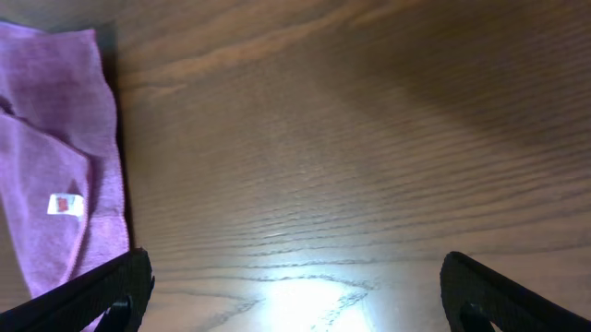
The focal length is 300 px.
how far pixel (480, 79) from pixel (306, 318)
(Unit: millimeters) ~198 millimeters
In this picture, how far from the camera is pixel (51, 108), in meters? Roughly 0.291 meters from the viewpoint.
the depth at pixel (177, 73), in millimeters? I'd estimate 251 millimeters.
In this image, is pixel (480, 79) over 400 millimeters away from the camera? No
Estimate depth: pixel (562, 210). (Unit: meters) 0.168 meters.
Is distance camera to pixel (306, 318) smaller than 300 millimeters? Yes
